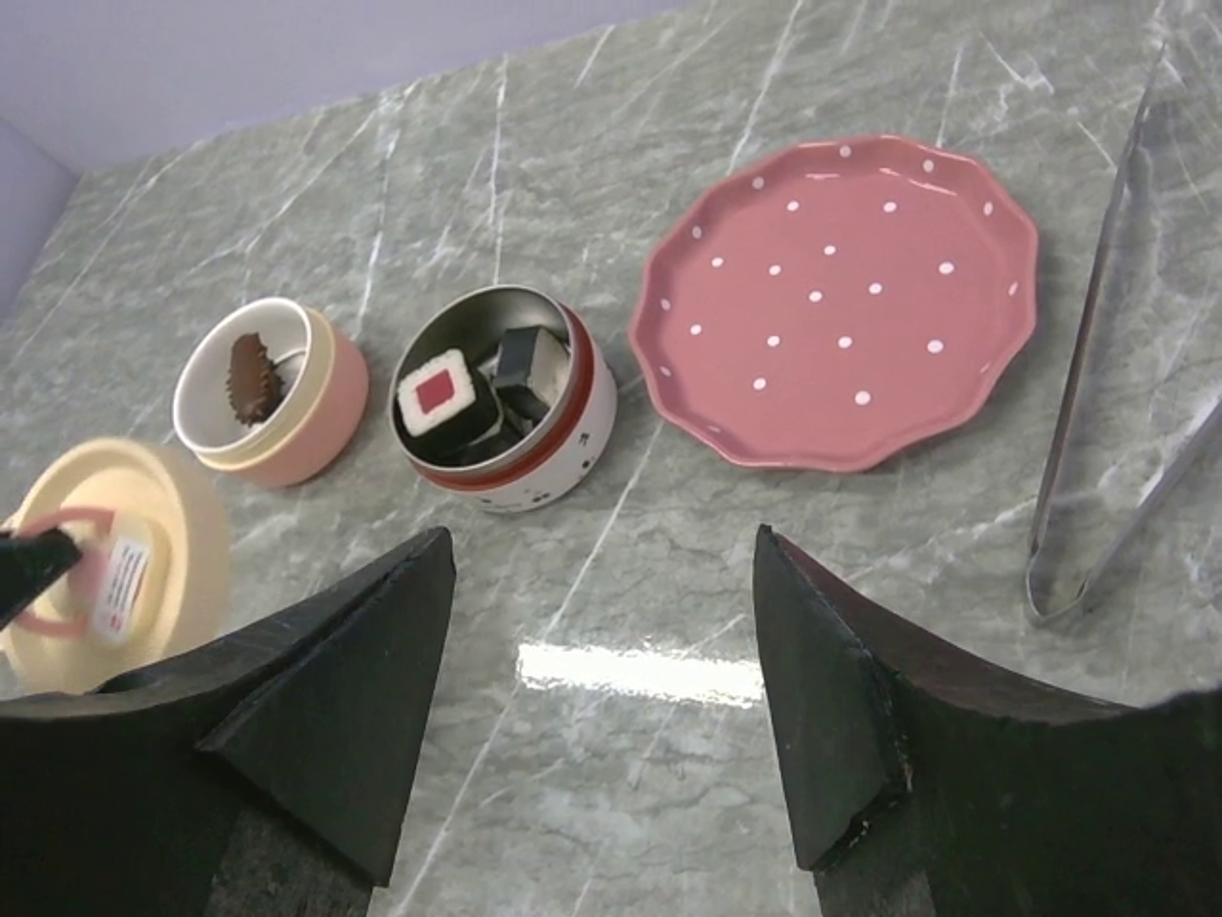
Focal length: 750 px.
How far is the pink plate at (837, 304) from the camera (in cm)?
34.8
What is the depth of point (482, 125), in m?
0.57
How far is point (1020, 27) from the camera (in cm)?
41.8
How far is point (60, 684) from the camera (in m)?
0.31
